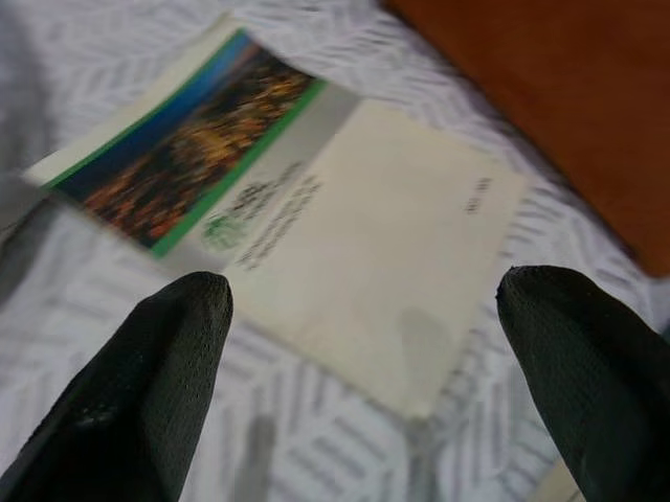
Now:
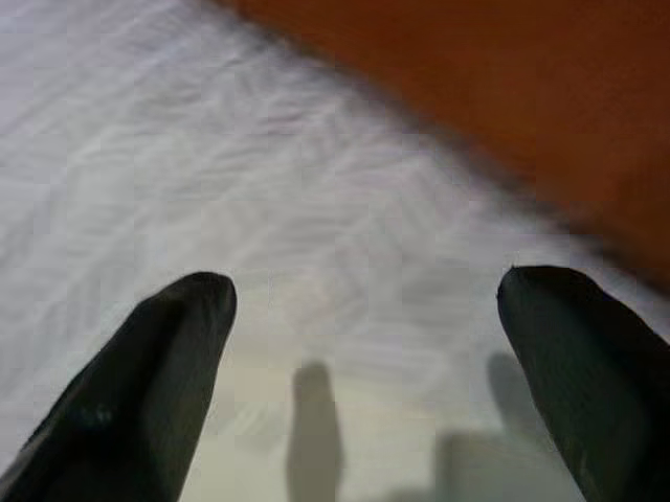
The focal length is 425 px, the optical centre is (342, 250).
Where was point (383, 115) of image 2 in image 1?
[416, 37]
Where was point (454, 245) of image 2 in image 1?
[445, 109]
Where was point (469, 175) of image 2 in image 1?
[460, 80]
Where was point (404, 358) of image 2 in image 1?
[410, 149]
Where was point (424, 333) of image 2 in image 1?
[422, 141]
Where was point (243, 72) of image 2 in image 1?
out of view
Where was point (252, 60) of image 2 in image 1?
out of view
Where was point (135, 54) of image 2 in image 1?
out of view
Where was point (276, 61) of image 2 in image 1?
out of view
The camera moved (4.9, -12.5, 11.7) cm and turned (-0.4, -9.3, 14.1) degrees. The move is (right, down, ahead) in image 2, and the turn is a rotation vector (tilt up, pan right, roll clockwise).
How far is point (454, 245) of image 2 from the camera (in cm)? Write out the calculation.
In image 1: (445, 109)
Lens distortion: small
With the camera's turn undone = (445, 109) rotated by (0.4, 9.3, -14.1) degrees = (481, 68)
Disparity in y = 68 - 245 = -177 px
Pixels from centre = 68 - 250 = -182 px
Depth = (focal length * move down - pixels from centre * move ahead) / disparity = (425 * (-12.5) - (-182) * 11.7) / (-177) = (-5312.5 - (-2129.4)) / (-177) = -3183.1 / (-177) = 18.0 cm
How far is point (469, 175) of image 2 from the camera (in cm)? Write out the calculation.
In image 1: (460, 80)
Lens distortion: small
With the camera's turn undone = (460, 80) rotated by (0.4, 9.3, -14.1) degrees = (489, 34)
Disparity in y = 34 - 175 = -141 px
Pixels from centre = 34 - 250 = -216 px
Depth = (focal length * move down - pixels from centre * move ahead) / disparity = (425 * (-12.5) - (-216) * 11.7) / (-141) = (-5312.5 - (-2527.2)) / (-141) = -2785.3 / (-141) = 19.8 cm
